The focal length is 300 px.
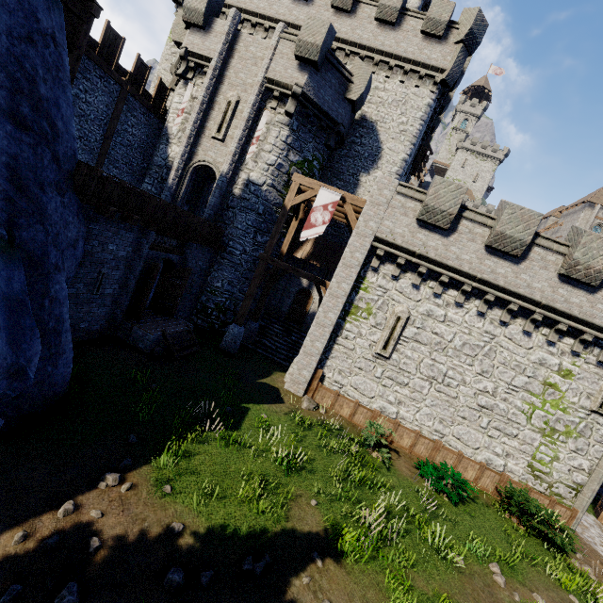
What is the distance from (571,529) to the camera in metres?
10.9

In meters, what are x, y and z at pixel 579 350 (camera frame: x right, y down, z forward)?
(11.52, 2.05, 12.48)

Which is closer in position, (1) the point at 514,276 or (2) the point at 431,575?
(2) the point at 431,575

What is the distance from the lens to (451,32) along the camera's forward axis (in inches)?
721

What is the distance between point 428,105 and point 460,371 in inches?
653

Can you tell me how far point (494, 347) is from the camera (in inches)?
521

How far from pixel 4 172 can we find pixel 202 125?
13596 mm

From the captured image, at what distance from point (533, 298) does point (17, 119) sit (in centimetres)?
1712

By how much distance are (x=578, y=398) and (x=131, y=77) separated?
27.2 m

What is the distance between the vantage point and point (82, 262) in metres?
9.65

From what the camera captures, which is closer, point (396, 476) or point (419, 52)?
point (396, 476)

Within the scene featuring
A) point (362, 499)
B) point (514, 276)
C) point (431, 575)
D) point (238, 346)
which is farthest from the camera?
point (238, 346)

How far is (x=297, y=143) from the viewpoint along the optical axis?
17.3 m

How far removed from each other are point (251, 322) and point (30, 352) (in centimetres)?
1250

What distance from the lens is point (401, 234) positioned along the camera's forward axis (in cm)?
1331

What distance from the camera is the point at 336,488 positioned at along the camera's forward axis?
9.05 m

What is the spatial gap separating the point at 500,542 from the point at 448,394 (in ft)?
17.2

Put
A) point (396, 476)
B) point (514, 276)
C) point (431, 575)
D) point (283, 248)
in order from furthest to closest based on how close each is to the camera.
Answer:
1. point (283, 248)
2. point (514, 276)
3. point (396, 476)
4. point (431, 575)

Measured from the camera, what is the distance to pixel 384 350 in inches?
549

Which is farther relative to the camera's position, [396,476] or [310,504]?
[396,476]

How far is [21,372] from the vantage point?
5883 millimetres

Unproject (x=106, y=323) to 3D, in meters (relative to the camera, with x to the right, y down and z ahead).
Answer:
(-7.61, 0.87, 11.80)

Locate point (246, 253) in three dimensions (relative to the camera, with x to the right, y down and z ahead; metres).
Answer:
(-3.26, -2.82, 17.84)
